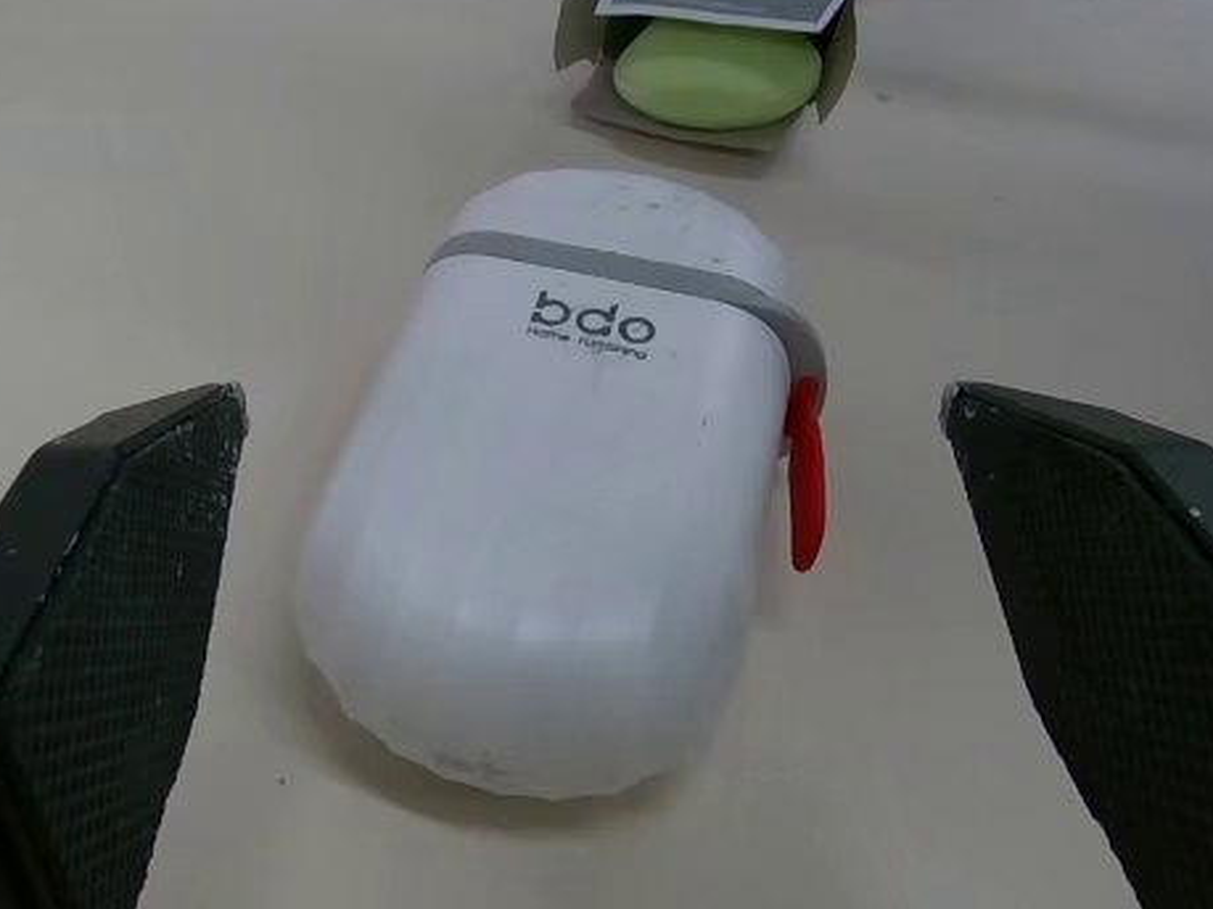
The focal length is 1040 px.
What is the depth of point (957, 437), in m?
0.100
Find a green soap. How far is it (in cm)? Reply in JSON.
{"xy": [685, 72], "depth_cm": 25.1}
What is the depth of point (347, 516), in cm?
12.9
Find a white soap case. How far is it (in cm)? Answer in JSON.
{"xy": [535, 553], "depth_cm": 12.6}
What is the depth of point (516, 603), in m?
0.122
